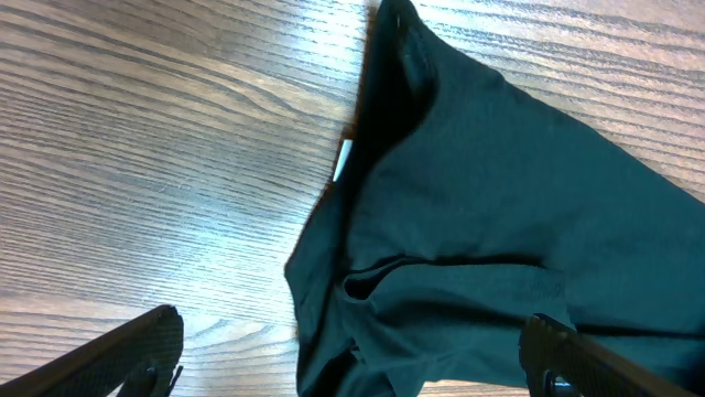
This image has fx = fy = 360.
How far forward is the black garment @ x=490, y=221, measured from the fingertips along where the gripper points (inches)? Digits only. 5.3
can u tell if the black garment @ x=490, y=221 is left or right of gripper right
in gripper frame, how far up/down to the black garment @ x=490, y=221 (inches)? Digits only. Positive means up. -1.7
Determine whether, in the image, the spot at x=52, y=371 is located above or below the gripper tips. below
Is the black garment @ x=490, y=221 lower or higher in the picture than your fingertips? higher
